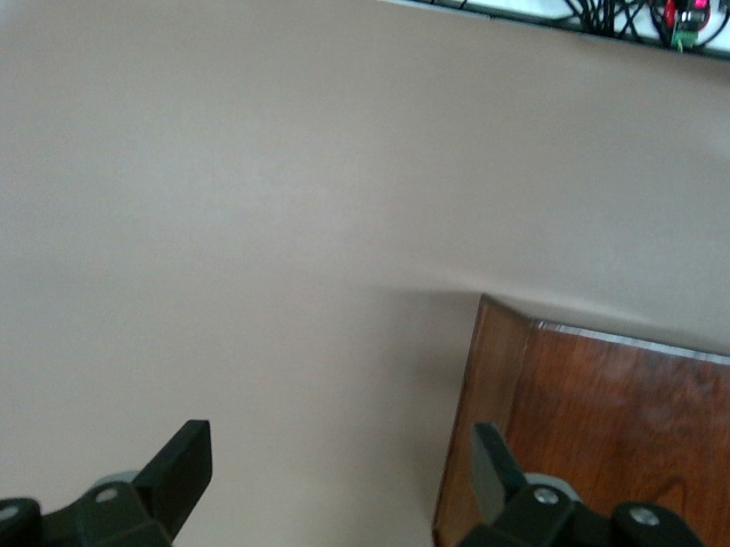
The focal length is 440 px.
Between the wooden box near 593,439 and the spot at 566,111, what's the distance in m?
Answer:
approx. 0.410 metres
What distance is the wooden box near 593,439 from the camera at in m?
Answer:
approx. 0.389 metres
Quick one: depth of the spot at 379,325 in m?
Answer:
approx. 0.607 metres
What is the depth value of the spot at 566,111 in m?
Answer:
approx. 0.574 metres
